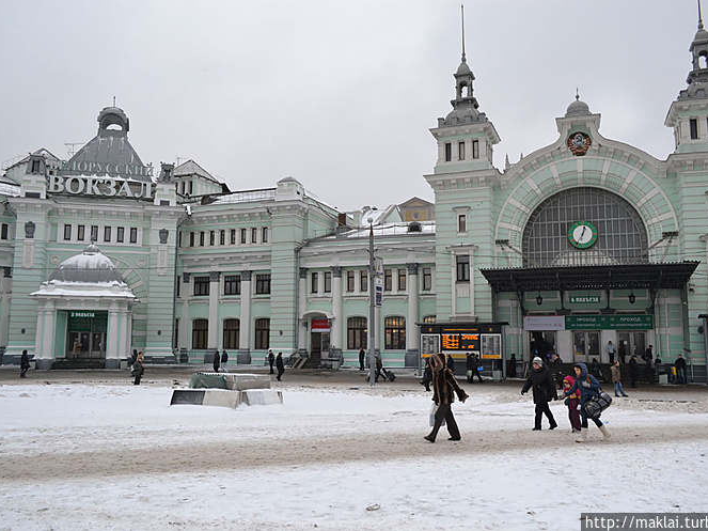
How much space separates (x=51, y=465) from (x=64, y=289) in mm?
35169

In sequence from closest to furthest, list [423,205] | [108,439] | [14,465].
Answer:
[14,465] < [108,439] < [423,205]

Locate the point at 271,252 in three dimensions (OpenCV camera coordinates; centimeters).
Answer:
(-614, -96, 4661)

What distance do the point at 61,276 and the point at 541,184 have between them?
105 ft

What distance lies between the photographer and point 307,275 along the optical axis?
1828 inches

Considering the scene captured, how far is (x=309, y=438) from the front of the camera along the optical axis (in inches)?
510

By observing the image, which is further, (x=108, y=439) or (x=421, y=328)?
(x=421, y=328)

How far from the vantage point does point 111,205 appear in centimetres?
4716

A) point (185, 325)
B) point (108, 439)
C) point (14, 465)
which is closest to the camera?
point (14, 465)

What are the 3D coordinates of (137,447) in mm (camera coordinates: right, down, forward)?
(-4077, 3416, 11761)

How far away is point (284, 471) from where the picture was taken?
9318 mm

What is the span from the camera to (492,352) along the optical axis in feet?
104

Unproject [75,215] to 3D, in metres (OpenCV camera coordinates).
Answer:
(-20.86, -3.76, 46.85)

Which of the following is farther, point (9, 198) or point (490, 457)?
point (9, 198)

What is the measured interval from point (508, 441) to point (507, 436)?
32.4 inches

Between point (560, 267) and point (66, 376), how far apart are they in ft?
87.9

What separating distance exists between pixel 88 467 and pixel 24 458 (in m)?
1.57

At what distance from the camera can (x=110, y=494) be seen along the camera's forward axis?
7.94 m

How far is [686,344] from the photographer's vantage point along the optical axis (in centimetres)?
3204

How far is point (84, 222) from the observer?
154 ft

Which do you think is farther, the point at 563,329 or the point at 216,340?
the point at 216,340

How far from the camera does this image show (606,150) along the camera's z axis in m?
34.9

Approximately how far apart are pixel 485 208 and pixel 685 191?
10.5 metres
